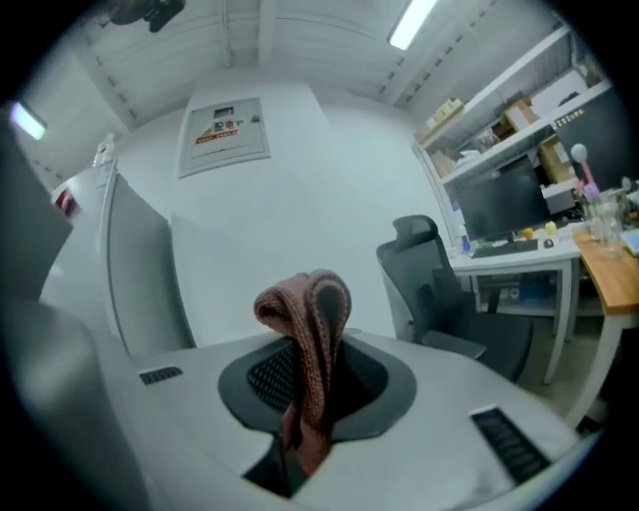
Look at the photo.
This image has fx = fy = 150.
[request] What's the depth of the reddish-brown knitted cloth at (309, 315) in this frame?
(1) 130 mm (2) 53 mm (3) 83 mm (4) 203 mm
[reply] 3
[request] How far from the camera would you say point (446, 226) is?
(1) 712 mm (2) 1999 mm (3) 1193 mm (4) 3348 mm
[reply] 3
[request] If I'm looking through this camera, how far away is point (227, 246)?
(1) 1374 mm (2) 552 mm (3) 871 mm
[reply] 2
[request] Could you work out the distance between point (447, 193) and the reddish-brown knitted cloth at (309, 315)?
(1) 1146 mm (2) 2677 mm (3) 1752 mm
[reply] 3
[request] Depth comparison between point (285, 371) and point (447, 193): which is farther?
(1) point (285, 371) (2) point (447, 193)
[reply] 2
